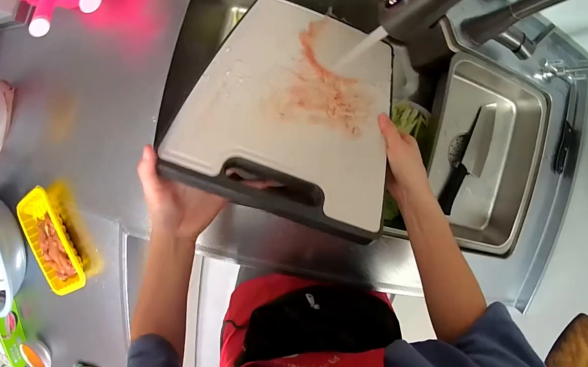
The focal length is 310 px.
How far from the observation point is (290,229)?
0.575 m

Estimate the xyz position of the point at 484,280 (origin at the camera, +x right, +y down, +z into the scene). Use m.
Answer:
(0.450, 0.225, 0.597)

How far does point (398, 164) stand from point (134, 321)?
0.397 metres

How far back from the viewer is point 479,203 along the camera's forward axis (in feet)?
1.925

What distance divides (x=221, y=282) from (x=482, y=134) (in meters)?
1.267

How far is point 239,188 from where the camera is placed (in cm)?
32.2

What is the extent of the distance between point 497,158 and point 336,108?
43.8 centimetres

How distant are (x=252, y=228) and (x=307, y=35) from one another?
0.351m

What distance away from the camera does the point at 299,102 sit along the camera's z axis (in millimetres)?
380

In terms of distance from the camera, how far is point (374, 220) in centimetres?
33.6

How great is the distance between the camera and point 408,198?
36.5cm

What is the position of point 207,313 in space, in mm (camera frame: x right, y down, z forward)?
(-442, 648, 1402)

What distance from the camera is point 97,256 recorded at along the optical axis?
51.9cm

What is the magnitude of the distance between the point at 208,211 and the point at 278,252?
261mm

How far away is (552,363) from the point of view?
23.5 cm

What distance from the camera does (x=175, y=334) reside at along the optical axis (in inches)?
13.80

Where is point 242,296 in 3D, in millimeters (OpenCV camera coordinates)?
(-113, 244, 627)
